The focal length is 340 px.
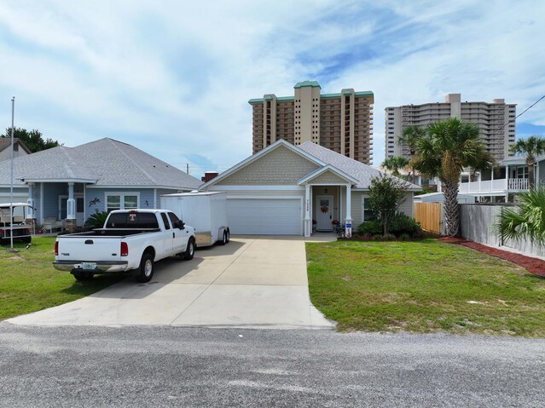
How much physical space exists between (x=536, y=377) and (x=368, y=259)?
826cm

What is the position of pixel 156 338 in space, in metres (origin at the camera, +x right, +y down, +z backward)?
(-1.81, 2.11, -5.37)

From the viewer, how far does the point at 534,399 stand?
11.7ft

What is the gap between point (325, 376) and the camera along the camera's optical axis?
13.5 feet

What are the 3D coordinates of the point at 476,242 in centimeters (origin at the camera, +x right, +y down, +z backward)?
(987, 186, -1658)

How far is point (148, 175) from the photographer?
22089 mm

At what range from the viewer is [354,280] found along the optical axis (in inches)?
353

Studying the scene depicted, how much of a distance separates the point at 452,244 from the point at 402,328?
12.7m

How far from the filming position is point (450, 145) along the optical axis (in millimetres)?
17207

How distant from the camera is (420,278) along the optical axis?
30.3 ft

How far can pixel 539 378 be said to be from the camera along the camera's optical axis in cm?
402

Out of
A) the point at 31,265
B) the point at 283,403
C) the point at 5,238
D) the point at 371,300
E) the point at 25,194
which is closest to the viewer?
the point at 283,403

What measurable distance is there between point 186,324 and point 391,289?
4.79 metres

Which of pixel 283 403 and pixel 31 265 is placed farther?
pixel 31 265

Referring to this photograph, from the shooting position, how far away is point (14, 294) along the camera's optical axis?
7.79 metres

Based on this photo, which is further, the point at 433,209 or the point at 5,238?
the point at 433,209

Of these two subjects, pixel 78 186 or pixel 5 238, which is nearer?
pixel 5 238

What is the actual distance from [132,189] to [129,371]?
18.4m

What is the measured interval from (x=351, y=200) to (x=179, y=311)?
52.4 feet

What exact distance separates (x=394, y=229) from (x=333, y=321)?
13964 millimetres

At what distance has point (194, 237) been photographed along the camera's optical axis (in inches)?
493

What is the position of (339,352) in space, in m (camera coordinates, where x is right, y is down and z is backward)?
(0.94, 2.09, -4.83)

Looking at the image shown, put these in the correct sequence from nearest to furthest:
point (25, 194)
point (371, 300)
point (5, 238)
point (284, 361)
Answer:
point (284, 361) → point (371, 300) → point (5, 238) → point (25, 194)
